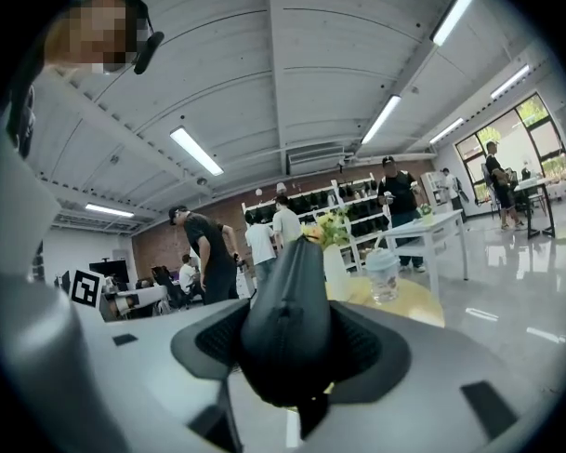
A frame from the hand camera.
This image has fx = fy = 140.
Given pixel (279, 127) and pixel (350, 264), return the one closer to the camera. Tell me briefly. Answer: Depth-wise, of pixel (279, 127) and pixel (350, 264), the nearer is pixel (279, 127).
What's the distance between pixel (404, 286) and pixel (342, 201)? Tell me briefly. Answer: The vector from pixel (404, 286) to pixel (342, 201) has a length of 2.73 m.
Pixel (318, 136) is how far from the camera? Tell me briefly. Answer: The z-distance from the camera to pixel (318, 136) is 2.70 m.
please estimate depth for pixel (267, 208)
Tell me briefly. Answer: The camera is separated from pixel (267, 208) by 2.91 m.
Identify whichever of pixel (254, 111) and pixel (404, 286) lies farther from the camera. Tell me briefly. Answer: Between pixel (254, 111) and pixel (404, 286), the more distant from the lens is pixel (254, 111).
If I'm looking through this camera, how far away is pixel (342, 201)? Tell me briefly. Answer: Pixel (342, 201) is at a depth of 2.86 m.
For the log: distance between pixel (267, 208) and pixel (254, 111)? Tell me briefly. Answer: The Euclidean distance from pixel (267, 208) to pixel (254, 111) measures 1.79 m.
